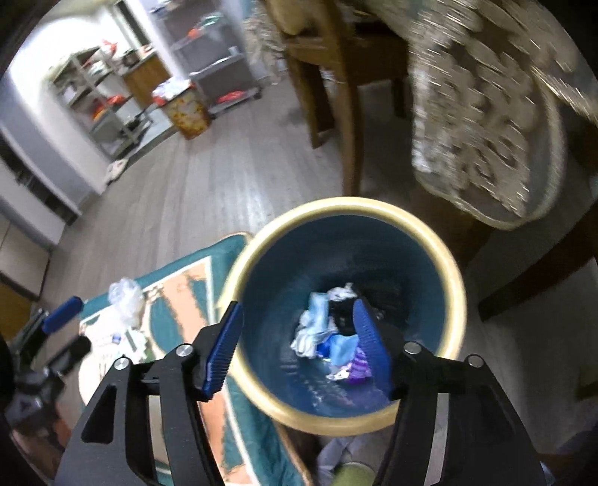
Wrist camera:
Prompt: Where along the depth axis is point <225, 205>, counting from the camera? Tell me briefly.
Response: Maybe 73.6 centimetres.

Prompt: Need depth of the part-filled blue bin @ <454, 284> from the camera. Tell me briefly.
Response: Close to 18.7 centimetres.

